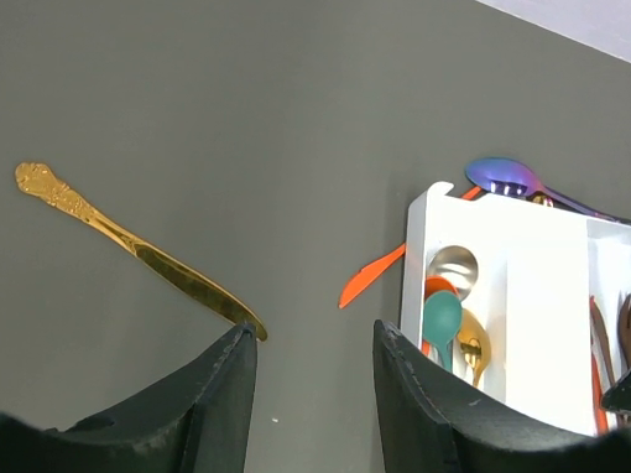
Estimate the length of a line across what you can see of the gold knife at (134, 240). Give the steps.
True span ≈ 22.1 cm
Endpoints: (16, 167), (262, 320)
Apparent span = √((262 − 16)² + (320 − 167)²) = 290 px
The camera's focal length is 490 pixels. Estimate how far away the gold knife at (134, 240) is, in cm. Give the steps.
Distance from the camera = focal length × true span ÷ apparent span = 490 × 22.1 ÷ 290 = 37.3 cm
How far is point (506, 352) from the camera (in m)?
0.395
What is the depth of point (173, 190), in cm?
39.0
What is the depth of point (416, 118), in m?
0.468
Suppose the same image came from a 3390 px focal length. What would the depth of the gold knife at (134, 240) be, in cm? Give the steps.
Distance from the camera = focal length × true span ÷ apparent span = 3390 × 22.1 ÷ 290 = 258.3 cm
